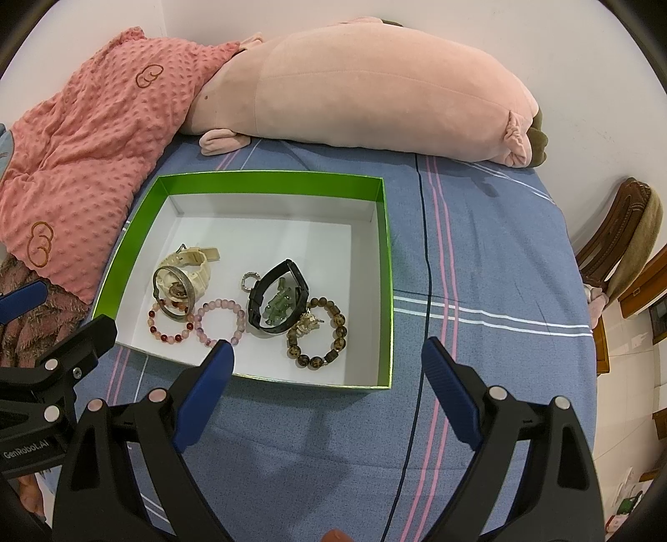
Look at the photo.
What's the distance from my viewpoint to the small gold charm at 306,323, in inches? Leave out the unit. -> 9.6
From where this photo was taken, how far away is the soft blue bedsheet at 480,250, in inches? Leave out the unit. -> 12.0
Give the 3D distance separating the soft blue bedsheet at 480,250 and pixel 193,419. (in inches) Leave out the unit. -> 13.9
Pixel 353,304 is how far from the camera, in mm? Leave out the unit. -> 263
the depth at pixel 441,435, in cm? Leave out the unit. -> 19.9
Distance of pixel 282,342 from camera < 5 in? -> no
